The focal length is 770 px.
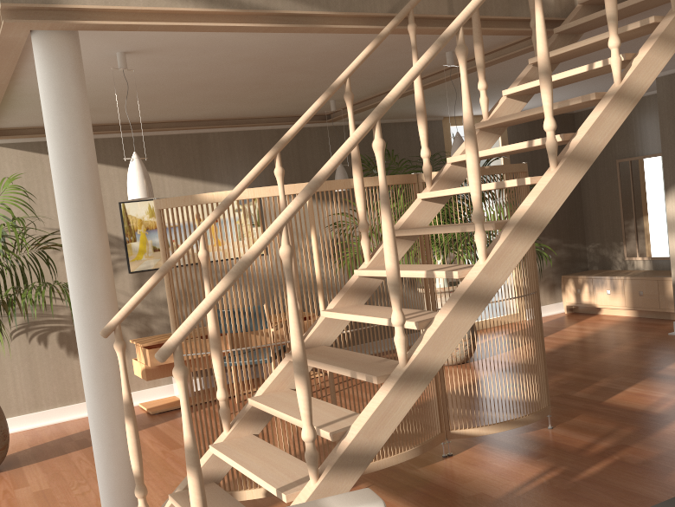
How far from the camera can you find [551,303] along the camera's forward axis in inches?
360

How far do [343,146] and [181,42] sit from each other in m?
1.83

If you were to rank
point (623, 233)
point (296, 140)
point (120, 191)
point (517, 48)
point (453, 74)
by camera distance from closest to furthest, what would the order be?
point (517, 48)
point (453, 74)
point (120, 191)
point (296, 140)
point (623, 233)

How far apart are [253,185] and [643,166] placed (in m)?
4.36

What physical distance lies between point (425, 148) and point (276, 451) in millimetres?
1750

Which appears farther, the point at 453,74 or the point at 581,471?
the point at 453,74

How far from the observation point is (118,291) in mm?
6822

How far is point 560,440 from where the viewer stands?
4448 mm

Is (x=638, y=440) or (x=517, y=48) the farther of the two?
(x=517, y=48)

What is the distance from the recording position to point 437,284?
700cm

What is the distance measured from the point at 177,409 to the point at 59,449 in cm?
109

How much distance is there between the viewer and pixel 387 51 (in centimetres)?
503

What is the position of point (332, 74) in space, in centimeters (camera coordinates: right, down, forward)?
(-3, -129, 560)

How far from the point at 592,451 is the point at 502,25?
8.13 feet

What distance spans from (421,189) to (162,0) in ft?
5.56

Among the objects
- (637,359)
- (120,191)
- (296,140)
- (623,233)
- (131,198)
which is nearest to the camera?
(131,198)

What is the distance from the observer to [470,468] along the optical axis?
4169mm

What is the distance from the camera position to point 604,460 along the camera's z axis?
4032mm

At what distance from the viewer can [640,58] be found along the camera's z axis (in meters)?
3.43

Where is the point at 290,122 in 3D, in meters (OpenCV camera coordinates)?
(-0.45, -1.26, 7.48)

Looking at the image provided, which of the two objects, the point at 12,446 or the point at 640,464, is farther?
the point at 12,446

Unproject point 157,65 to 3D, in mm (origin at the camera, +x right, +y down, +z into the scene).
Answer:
(-1077, -1125, 4682)

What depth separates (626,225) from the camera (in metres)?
8.80
